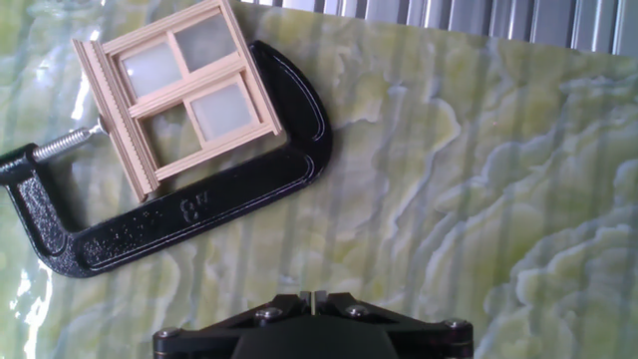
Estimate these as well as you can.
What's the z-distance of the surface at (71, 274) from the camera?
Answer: I'd estimate 41.7 centimetres.
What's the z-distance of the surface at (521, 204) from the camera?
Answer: I'd estimate 42.2 centimetres.
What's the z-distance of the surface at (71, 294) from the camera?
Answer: I'd estimate 42.7 centimetres.
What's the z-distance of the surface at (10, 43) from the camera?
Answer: I'd estimate 43.5 centimetres.
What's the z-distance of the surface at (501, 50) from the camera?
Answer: I'd estimate 42.6 centimetres.
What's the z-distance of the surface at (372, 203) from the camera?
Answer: I'd estimate 42.5 centimetres.
